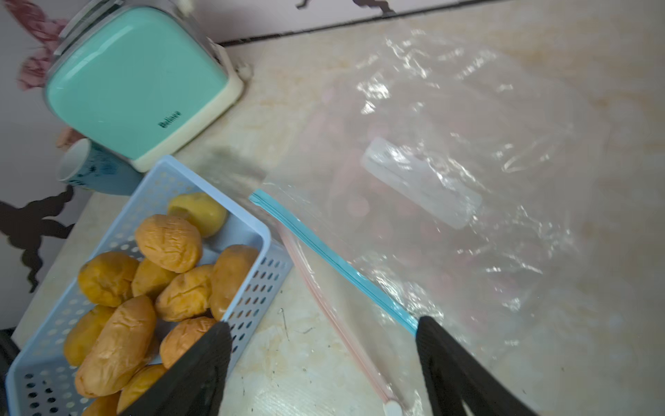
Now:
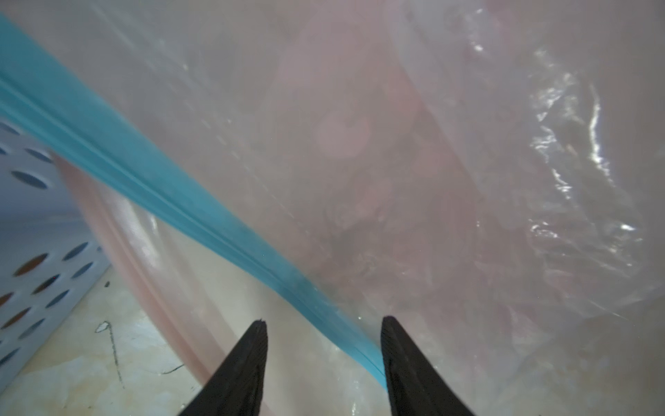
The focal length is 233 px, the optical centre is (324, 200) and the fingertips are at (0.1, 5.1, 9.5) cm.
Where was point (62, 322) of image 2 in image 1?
[266, 310]
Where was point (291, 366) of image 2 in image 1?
[361, 327]
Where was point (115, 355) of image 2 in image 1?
[285, 324]
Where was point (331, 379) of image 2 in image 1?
[385, 337]
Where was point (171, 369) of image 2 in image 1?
[306, 330]
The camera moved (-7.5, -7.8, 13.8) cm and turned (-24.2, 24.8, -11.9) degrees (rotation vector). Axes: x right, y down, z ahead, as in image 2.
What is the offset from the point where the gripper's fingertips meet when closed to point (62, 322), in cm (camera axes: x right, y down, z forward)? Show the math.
In image 1: (266, 310)
Lens distortion: small
With the camera's turn undone = (266, 310) rotated by (24.2, -24.8, 11.9) degrees = (134, 189)
Shift in y = 189 − 322 = -133 px
Pixels from centre = 189 − 200 = -11 px
Depth = (focal length × move down − pixels from centre × move ahead) / shift = (233 × (-7.8) − (-11) × 13.8) / (-133) = (-1817.4 − (-151.8)) / (-133) = -1665.6 / (-133) = 12.5 cm
Right of the camera ≈ -14.1 cm
Down from the camera ≈ 6.2 cm
Offset = (right, down, depth) − fingertips = (-14.1, 6.2, 12.5) − (0.1, 5.1, 9.5) = (-14.2, 1.1, 3.0) cm
Is that point where the fingertips would close? no
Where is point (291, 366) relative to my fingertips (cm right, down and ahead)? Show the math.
In image 1: (361, 327)
Lens distortion: small
With the camera's turn undone = (361, 327) rotated by (24.2, -24.8, 11.9) degrees = (244, 214)
Shift in y = 214 − 366 = -152 px
Pixels from centre = 214 − 200 = 14 px
Depth = (focal length × move down − pixels from centre × move ahead) / shift = (233 × (-7.8) − 14 × 13.8) / (-152) = (-1817.4 − 193.2) / (-152) = -2010.6 / (-152) = 13.2 cm
Right of the camera ≈ -1.8 cm
Down from the camera ≈ 8.8 cm
Offset = (right, down, depth) − fingertips = (-1.8, 8.8, 13.2) − (0.1, 5.1, 9.5) = (-1.9, 3.7, 3.7) cm
Is that point where the fingertips would close? no
